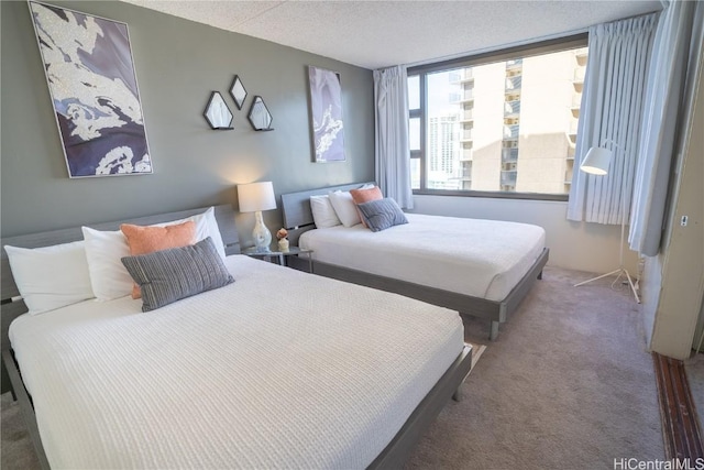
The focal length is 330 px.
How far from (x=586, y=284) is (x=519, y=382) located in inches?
74.7

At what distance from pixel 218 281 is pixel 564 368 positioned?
221cm

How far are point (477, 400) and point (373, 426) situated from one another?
40.5 inches

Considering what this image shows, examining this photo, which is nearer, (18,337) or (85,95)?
(18,337)

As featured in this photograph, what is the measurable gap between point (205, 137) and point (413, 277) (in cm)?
213

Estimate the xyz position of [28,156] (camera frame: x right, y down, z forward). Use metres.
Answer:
(-1.96, -0.47, 1.98)

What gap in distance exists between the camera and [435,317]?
155 centimetres

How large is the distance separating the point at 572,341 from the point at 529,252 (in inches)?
28.3

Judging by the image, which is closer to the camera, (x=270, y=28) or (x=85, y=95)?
(x=85, y=95)

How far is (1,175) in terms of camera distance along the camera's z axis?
1896 millimetres

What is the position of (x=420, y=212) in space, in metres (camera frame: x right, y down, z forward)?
(0.98, -0.31, 4.66)

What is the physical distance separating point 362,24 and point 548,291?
298 centimetres

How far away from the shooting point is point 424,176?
4.63 m

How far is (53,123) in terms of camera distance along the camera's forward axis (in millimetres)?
2053

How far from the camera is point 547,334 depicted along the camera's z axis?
7.88ft

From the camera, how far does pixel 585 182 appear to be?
3.36 m

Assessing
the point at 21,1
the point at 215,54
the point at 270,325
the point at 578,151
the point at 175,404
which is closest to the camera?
the point at 175,404

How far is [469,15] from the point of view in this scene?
276 centimetres

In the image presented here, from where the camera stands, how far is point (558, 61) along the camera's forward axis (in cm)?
359

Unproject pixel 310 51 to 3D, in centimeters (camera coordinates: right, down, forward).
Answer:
(-45, -200, 354)

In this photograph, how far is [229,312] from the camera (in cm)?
168

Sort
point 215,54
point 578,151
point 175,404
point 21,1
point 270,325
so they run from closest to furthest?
1. point 175,404
2. point 270,325
3. point 21,1
4. point 215,54
5. point 578,151

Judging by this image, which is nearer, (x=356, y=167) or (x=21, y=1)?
(x=21, y=1)
